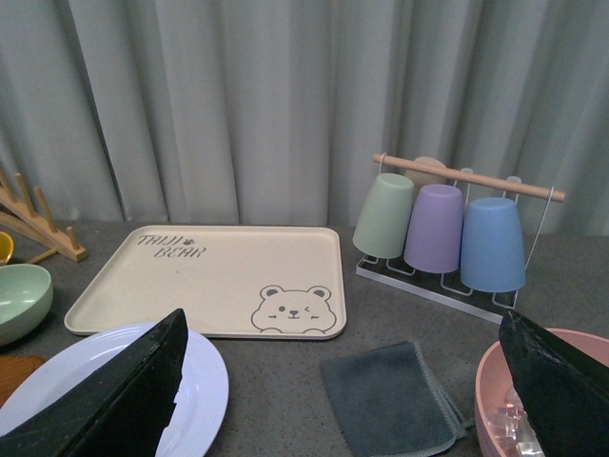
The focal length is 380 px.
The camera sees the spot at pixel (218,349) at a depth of 19.0 in.
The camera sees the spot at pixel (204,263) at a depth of 25.5 in.
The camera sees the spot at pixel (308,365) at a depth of 18.0 in.
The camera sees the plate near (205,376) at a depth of 16.1 in.
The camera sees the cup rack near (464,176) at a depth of 20.7 in.
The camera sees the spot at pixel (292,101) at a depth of 24.8 in.
